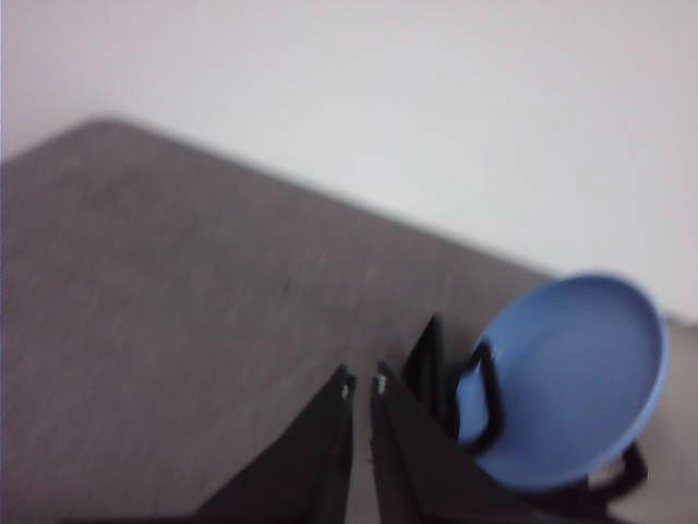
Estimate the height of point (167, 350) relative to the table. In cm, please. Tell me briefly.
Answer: Its height is 0.0 centimeters.
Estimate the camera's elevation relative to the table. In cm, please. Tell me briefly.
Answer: The camera is at 33.4 centimeters.
